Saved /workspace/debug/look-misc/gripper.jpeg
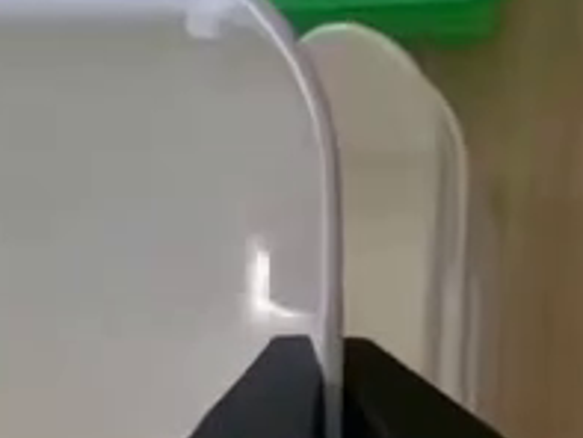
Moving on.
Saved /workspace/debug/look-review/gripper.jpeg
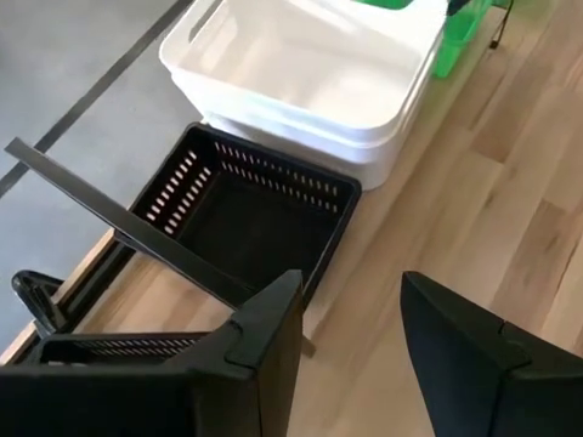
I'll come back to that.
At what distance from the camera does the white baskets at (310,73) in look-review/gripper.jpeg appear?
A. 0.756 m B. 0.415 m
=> B
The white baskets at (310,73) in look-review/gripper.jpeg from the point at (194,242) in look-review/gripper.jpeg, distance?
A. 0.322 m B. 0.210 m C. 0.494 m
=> B
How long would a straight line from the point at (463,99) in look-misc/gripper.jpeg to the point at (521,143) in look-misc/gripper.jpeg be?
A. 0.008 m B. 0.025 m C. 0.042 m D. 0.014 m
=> B
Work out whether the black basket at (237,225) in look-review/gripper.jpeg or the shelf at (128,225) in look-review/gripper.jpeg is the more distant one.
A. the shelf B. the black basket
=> B
